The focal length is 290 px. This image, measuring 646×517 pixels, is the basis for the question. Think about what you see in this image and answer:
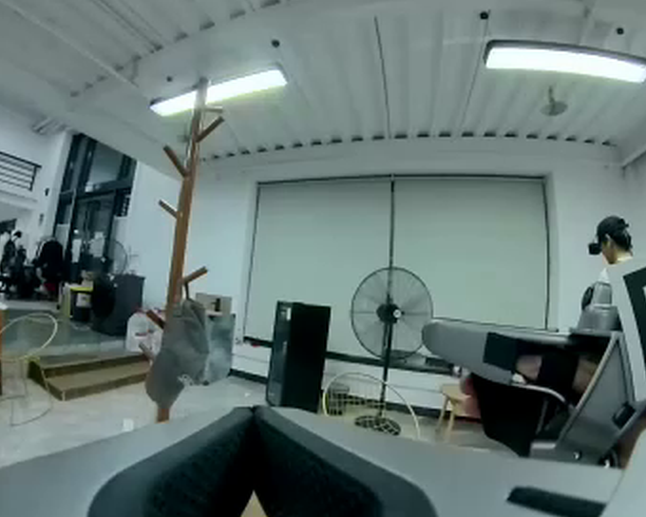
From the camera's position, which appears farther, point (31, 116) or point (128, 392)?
point (31, 116)

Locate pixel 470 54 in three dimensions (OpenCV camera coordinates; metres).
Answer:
(1.308, -1.685, 2.109)

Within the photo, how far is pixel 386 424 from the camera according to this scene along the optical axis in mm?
2759

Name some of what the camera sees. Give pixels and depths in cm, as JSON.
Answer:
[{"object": "coat stand", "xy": [181, 244], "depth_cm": 70.0}]

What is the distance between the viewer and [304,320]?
278.9cm

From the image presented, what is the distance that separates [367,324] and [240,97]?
2710mm

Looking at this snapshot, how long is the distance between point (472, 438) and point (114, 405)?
141.92 inches

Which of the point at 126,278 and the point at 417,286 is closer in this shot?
the point at 417,286

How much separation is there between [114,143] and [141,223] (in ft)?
6.52

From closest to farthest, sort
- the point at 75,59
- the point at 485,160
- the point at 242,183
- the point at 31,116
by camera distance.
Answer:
the point at 75,59 < the point at 485,160 < the point at 242,183 < the point at 31,116

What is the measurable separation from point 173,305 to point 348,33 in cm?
238.7

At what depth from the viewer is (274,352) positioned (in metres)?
2.95

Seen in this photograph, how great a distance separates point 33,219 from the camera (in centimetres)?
592.8

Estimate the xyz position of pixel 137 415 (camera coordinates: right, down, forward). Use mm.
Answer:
(-1629, 1463, 2046)

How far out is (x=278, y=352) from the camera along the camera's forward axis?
2.86m

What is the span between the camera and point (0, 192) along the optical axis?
4801mm

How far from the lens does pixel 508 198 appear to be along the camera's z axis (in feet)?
11.25

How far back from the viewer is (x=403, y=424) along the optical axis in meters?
2.88
